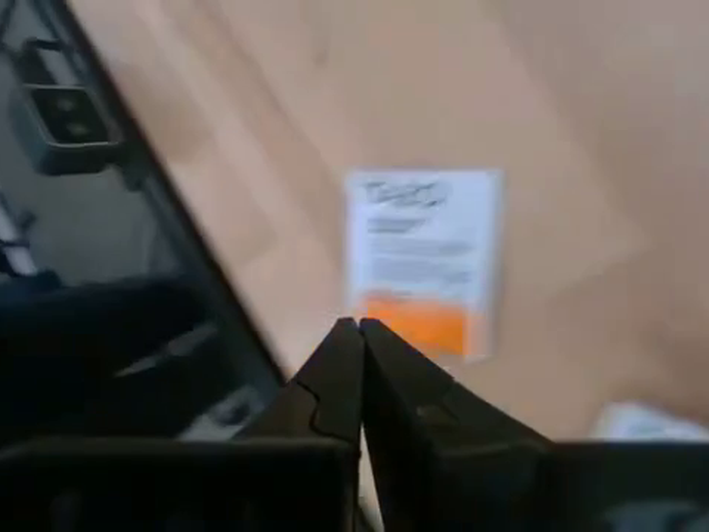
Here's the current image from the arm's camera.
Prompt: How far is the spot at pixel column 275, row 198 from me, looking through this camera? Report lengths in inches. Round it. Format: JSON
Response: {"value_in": 10}

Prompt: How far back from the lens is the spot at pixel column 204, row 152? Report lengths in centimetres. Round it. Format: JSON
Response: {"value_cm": 26}

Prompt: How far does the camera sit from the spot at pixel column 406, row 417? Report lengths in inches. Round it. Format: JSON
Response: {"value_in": 3}

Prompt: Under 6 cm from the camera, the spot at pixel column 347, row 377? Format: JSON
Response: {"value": false}

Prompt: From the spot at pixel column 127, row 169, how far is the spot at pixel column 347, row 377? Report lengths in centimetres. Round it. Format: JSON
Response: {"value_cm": 26}

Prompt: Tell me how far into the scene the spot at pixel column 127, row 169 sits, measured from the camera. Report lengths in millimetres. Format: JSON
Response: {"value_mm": 283}

